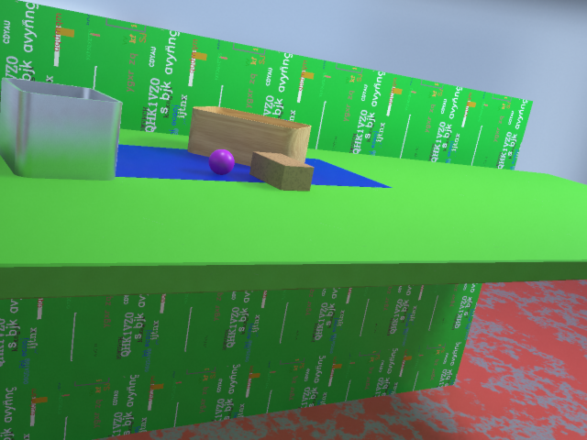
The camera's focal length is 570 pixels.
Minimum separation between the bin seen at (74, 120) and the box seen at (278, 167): 23.8 centimetres
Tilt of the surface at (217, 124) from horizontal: 90 degrees
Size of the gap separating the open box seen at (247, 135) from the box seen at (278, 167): 3.5 centimetres
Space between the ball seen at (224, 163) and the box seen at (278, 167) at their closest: 4.0 centimetres
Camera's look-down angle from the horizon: 15 degrees
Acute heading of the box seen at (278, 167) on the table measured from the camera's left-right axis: 57 degrees
